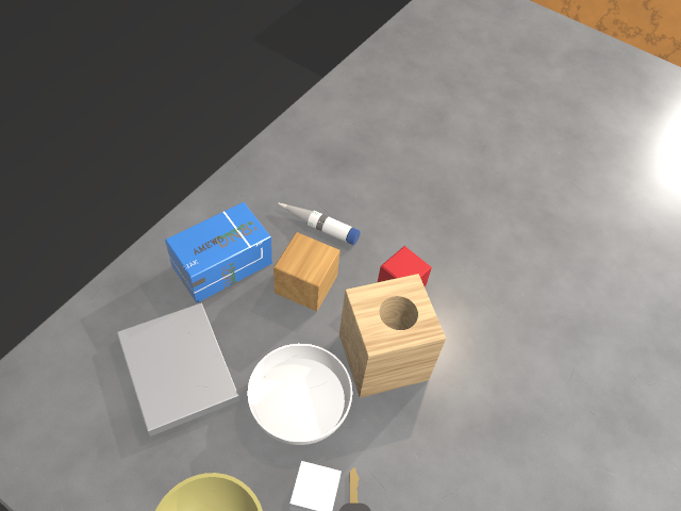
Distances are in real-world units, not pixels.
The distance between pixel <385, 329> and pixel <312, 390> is 0.09 m.
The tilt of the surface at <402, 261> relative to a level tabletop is 0 deg.
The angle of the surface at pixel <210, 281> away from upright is 0 deg.
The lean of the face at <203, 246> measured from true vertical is 90 deg.
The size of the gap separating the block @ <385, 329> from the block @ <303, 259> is 0.03 m.
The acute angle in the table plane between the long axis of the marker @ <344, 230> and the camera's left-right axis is 27 deg.
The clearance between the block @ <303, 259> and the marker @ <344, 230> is 0.04 m.
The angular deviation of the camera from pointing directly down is 35 deg.
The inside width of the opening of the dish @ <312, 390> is 0.08 m.
